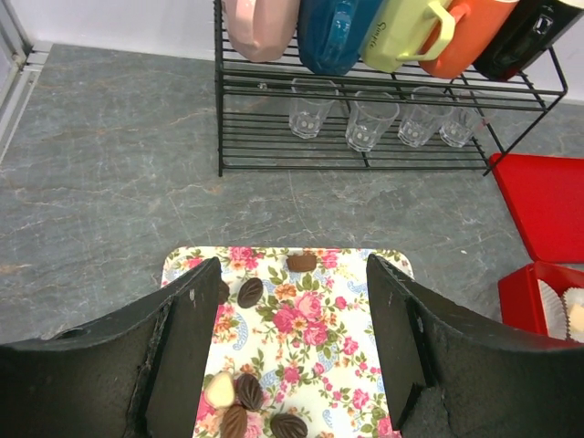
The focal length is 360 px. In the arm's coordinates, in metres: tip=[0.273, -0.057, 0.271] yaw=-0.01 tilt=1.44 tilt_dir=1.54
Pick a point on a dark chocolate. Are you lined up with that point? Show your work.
Dark chocolate: pixel (285, 424)
Where the gripper would land, going straight down: (251, 371)
Gap right in the image ≈ 0.034 m
Gap up in the image ≈ -0.049 m
Image right, in the arm's axes = (cos(yaw), sin(yaw)) = (cos(-0.01), sin(-0.01)) = (1.000, -0.010)
Image up, in the arm's axes = (-sin(yaw), cos(yaw)) = (0.010, 1.000)
Move = gap right · image right + gap up · image up = 0.034 · (1.000, -0.010) + (-0.049) · (0.010, 1.000) = (0.034, -0.049) m
Target = tip + move = (0.273, -0.057) + (0.034, -0.049) = (0.307, -0.106) m
Distance to move = √(0.034² + (-0.049)²) = 0.060 m
Lined up (within 0.02 m)? 0.060 ≥ 0.02, so no
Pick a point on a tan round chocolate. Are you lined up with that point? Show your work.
Tan round chocolate: pixel (298, 264)
Where the gripper would land, going straight down: (251, 371)
Gap right in the image ≈ 0.047 m
Gap up in the image ≈ 0.118 m
Image right, in the arm's axes = (cos(yaw), sin(yaw)) = (cos(-0.01), sin(-0.01)) = (1.000, -0.010)
Image up, in the arm's axes = (-sin(yaw), cos(yaw)) = (0.010, 1.000)
Move = gap right · image right + gap up · image up = 0.047 · (1.000, -0.010) + 0.118 · (0.010, 1.000) = (0.048, 0.118) m
Target = tip + move = (0.273, -0.057) + (0.048, 0.118) = (0.321, 0.061) m
Distance to move = √(0.048² + 0.118²) = 0.127 m
Lined up (within 0.02 m)? 0.127 ≥ 0.02, so no
